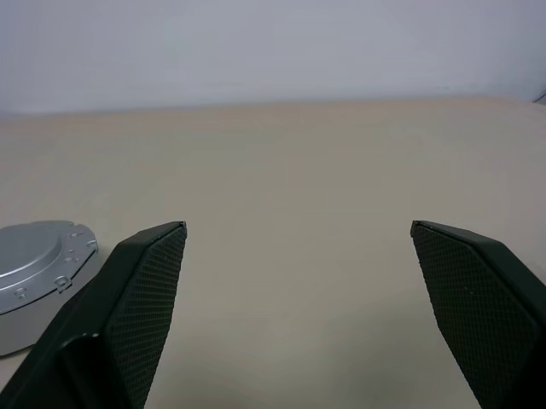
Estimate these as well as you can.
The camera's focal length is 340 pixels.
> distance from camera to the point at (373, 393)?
12.0 cm
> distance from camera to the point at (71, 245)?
20.5 cm
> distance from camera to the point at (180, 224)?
9.9 cm
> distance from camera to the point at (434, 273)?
8.8 cm
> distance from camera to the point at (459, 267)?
7.6 cm
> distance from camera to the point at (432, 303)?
9.1 cm
